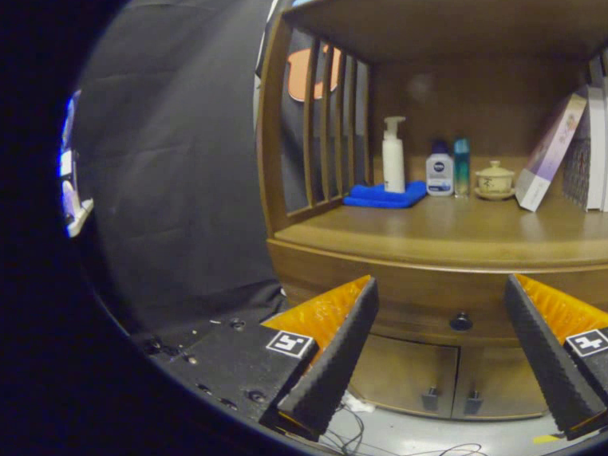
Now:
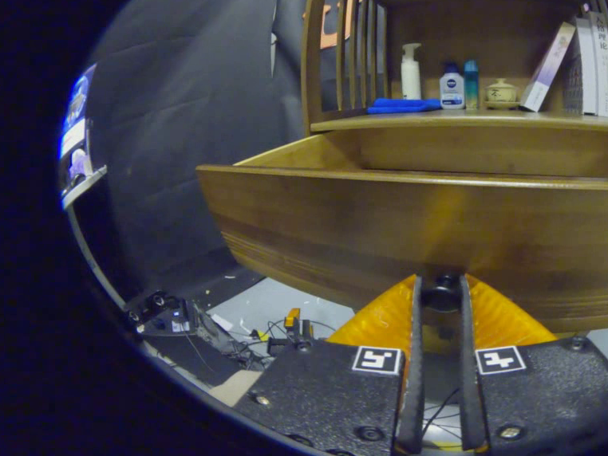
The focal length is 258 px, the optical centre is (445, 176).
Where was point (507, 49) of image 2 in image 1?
[503, 119]
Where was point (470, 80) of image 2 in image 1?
[460, 163]
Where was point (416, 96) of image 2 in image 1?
[398, 184]
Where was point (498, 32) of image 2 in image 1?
[494, 100]
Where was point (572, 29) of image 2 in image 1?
[583, 103]
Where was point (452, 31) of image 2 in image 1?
[441, 98]
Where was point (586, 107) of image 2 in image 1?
[591, 201]
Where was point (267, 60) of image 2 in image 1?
[250, 107]
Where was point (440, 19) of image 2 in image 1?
[427, 82]
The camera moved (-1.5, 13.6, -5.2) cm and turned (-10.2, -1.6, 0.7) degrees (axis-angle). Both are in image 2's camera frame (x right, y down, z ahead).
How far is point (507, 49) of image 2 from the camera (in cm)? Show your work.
Match in image 1: (503, 119)
Lens distortion: too large to triangulate
Depth by eye ≈ 56.9 cm
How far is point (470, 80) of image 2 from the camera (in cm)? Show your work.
Match in image 1: (460, 163)
Lens distortion: too large to triangulate
Depth by eye ≈ 59.0 cm
